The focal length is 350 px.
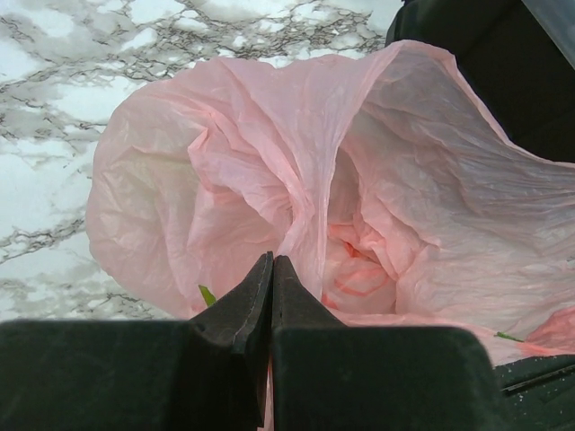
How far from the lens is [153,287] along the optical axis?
0.782 ft

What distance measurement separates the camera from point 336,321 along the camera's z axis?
0.260 ft

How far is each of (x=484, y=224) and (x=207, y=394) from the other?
28.1 centimetres

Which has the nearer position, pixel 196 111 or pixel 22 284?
pixel 196 111

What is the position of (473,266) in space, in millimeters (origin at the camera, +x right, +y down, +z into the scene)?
(146, 37, 279)

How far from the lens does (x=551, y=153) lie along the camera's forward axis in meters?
0.234

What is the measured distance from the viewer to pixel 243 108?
20.2 cm

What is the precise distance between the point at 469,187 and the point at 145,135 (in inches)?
9.10

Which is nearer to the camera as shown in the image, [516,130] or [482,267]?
[516,130]

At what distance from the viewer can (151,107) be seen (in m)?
0.223

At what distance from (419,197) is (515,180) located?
0.224 feet

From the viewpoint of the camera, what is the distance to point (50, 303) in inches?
12.12

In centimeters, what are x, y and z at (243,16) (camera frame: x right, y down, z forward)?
(-5.2, -22.8, 39.2)

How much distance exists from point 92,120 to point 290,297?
1.110ft

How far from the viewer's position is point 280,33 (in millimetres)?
395

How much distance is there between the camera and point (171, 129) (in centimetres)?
21.7

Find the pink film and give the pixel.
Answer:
[359,171]

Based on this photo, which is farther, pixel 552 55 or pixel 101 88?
pixel 101 88
